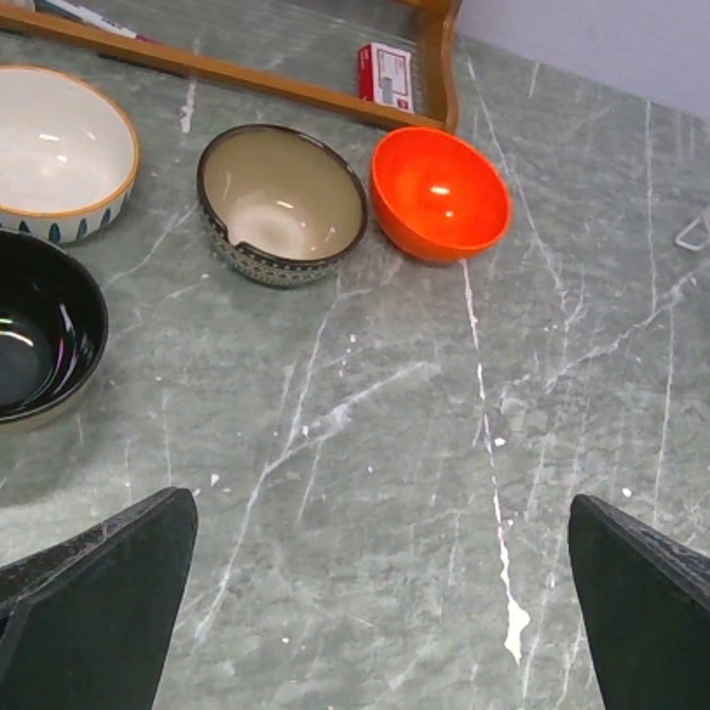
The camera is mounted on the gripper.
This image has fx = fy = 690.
Input: Is the small red box more than 0.8in in width?
a) Yes b) No
Output: a
Input: Which of the tan bowl located at (x=285, y=204) and the small red box is at the greater distance from the camera?
a) the small red box b) the tan bowl
Output: a
Input: Straight-line distance, the small red box located at (x=381, y=65) to the tan bowl located at (x=285, y=204)?
a) 5.0in b) 3.4in c) 7.4in
Output: c
